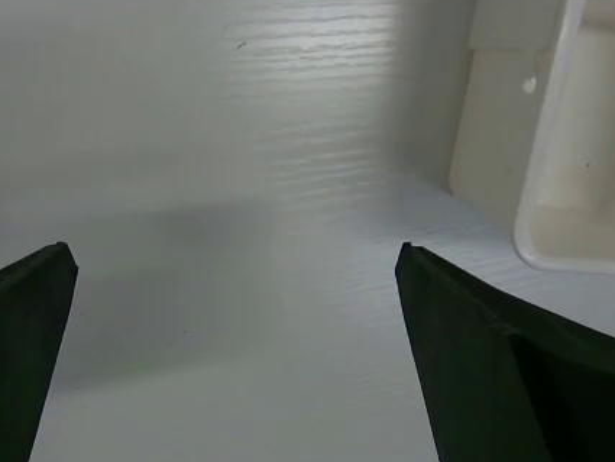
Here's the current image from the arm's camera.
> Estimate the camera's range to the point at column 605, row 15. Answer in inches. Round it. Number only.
9
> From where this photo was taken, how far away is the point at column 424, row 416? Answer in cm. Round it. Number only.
27
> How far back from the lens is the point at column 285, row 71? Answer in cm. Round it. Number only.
21
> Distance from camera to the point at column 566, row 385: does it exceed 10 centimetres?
no
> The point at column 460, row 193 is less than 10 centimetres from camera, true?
no
